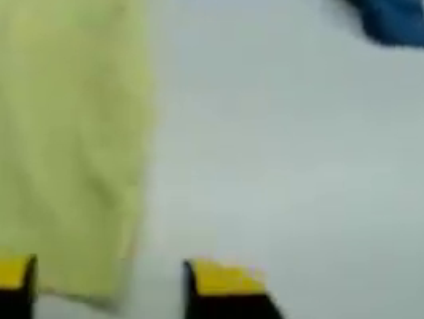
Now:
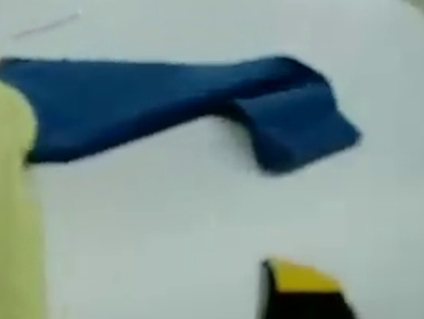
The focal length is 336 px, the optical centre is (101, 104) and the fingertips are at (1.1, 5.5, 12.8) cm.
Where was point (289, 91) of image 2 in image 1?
out of view
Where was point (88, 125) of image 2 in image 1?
out of view
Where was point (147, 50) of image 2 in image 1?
out of view
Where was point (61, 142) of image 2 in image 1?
out of view
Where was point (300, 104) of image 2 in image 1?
out of view
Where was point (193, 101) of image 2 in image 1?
out of view
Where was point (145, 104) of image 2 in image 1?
out of view
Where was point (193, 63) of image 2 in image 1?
out of view
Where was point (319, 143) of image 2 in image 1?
[413, 36]
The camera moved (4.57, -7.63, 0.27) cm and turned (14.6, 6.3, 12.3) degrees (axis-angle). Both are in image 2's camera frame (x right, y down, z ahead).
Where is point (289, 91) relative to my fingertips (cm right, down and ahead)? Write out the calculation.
Same point in image 1: out of view, so can't triangulate
Estimated depth ≈ 22.5 cm
Right of the camera ≈ 14.1 cm
Down from the camera ≈ -1.0 cm
Offset = (right, down, depth) − fingertips = (14.1, -1.0, 22.5) − (1.1, 5.5, 12.8) = (13.0, -6.5, 9.7) cm
If I closed now, would that point be between the fingertips? no
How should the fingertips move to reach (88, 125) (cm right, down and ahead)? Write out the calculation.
Same point in image 1: out of view, so can't triangulate
Estimated depth ≈ 27.3 cm
Right of the camera = (x − centre x) × depth ÷ focal length = (88 − 101) × 27.3 ÷ 336 = -1.1 cm
Down from the camera = (y − centre y) × depth ÷ focal length = (125 − 104) × 27.3 ÷ 336 = 1.7 cm
Offset = (right, down, depth) − fingertips = (-1.1, 1.7, 27.3) − (1.1, 5.5, 12.8) = (-2.2, -3.8, 14.5) cm
If I closed now, would that point be between the fingertips? no
